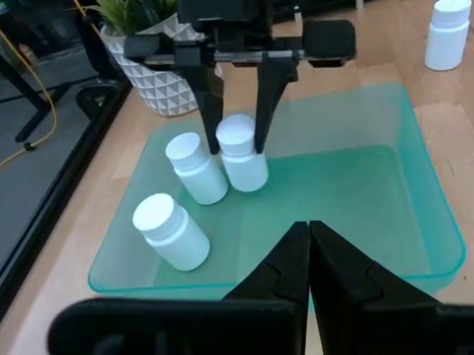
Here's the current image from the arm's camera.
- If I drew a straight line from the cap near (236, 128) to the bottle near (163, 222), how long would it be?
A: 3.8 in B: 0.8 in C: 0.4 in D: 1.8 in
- A
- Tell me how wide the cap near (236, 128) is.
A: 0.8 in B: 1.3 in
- B
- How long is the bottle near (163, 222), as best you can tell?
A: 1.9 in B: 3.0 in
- B
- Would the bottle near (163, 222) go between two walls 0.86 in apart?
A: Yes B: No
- B
